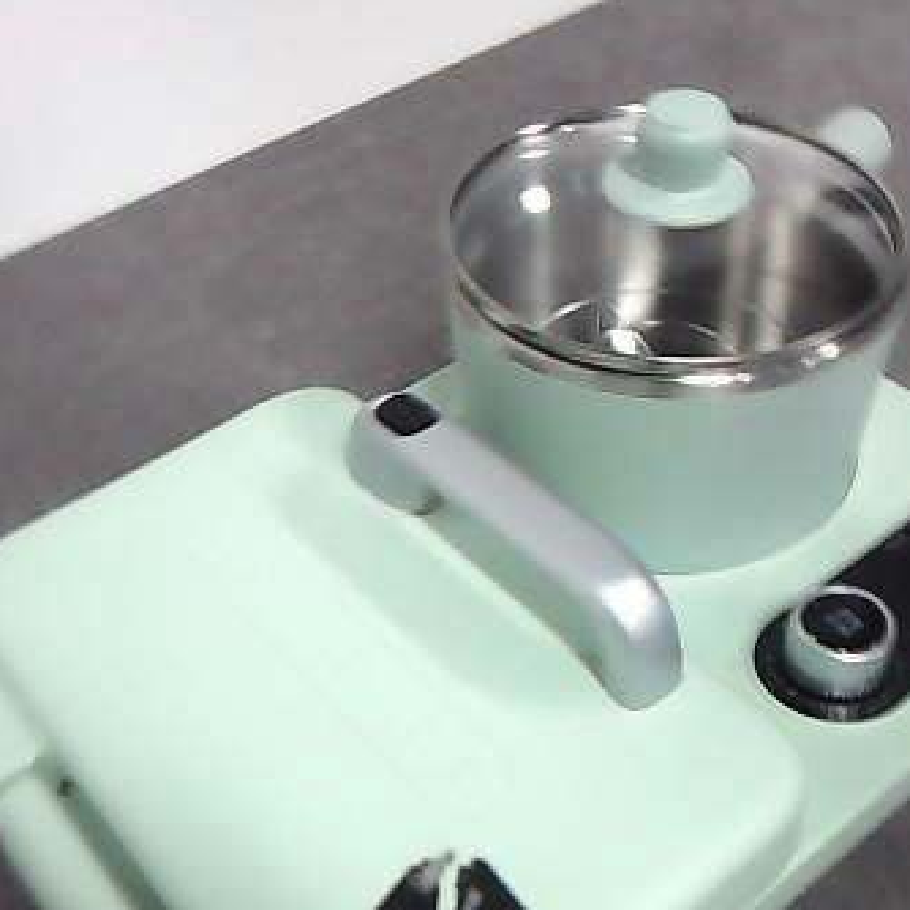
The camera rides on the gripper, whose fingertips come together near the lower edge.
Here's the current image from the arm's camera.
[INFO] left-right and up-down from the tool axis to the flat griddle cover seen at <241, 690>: Left 0.064 m; down 0.085 m
